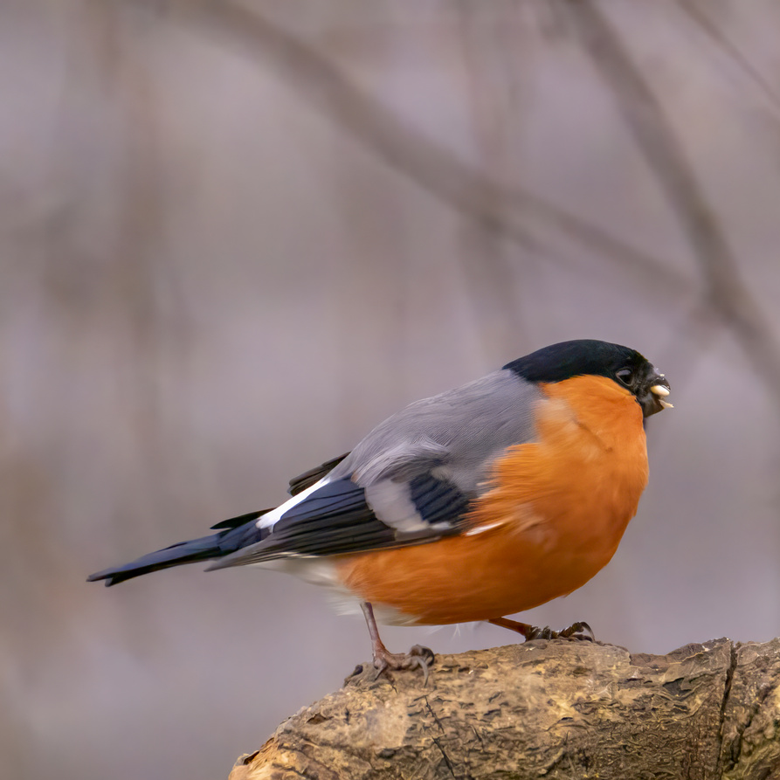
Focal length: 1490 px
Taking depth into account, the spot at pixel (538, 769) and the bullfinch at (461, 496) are 7.2 cm apart.
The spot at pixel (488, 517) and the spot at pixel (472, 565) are 1.2 cm apart.
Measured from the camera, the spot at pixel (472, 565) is 34.7 cm away.
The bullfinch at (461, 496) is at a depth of 35.0 cm.
